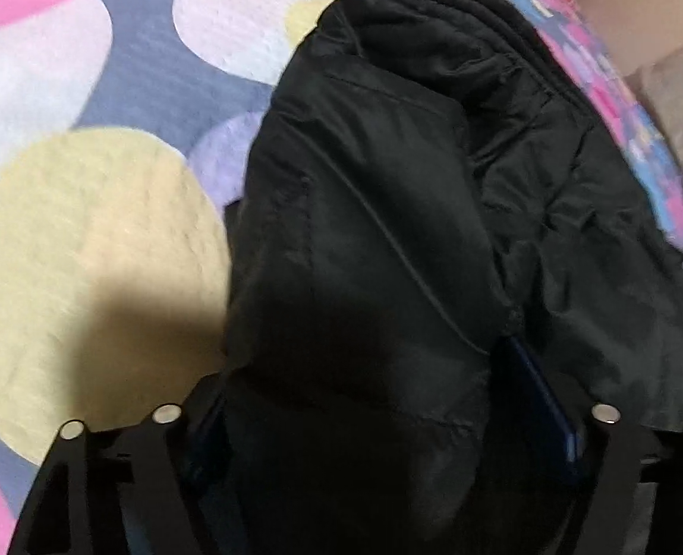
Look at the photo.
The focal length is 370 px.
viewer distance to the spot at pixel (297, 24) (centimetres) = 14.9
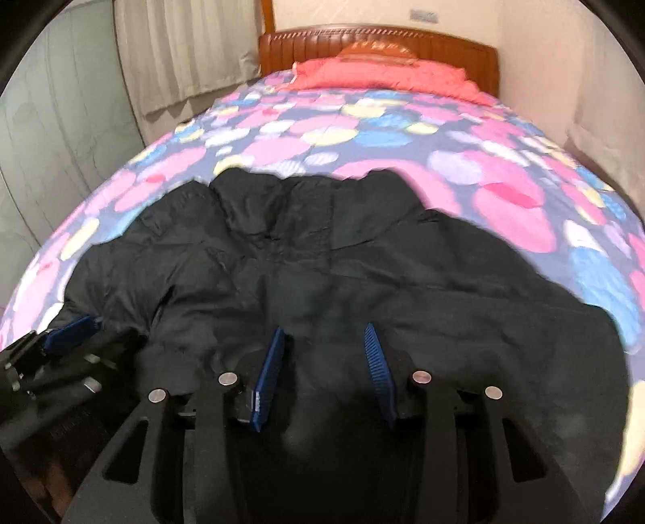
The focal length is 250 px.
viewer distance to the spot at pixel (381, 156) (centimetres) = 33.2
